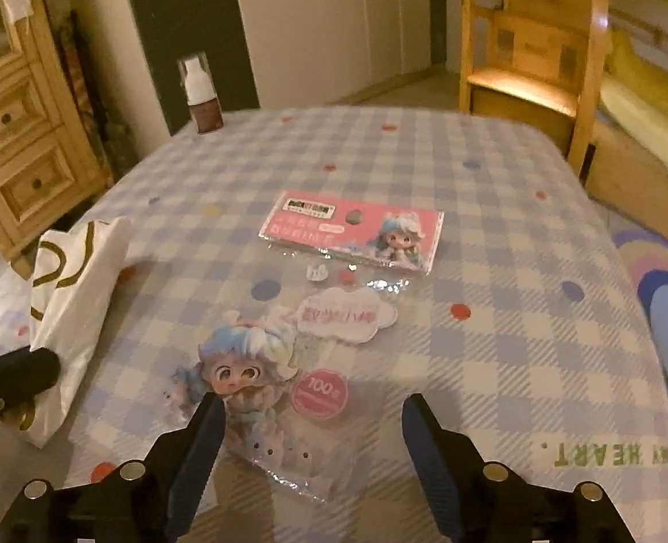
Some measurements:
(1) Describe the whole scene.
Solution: A table covered in a blue and white checkered cloth with colored dots fills most of the view, with a clear plastic packet showing a cartoon girl lying on it. A white item with gold lines is at the left and a small bottle with a white top stands at the far edge. Dark gripper fingers reach in from the bottom, and wooden furniture is visible in the background.
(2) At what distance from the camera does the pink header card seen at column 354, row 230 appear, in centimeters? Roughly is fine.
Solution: 20
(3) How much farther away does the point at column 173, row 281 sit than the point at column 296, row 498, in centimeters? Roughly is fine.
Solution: 8
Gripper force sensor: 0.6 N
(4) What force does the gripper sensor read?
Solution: 0.6 N
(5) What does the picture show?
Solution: A robot gripper is over a checkered tablecloth with a cartoon-decorated plastic packet lying on it.
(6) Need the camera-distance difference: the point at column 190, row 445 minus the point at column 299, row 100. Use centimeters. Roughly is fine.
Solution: -127
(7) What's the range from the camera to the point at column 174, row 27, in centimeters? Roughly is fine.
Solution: 79
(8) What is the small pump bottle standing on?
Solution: The bottle is standing on the table with the checkered cloth.
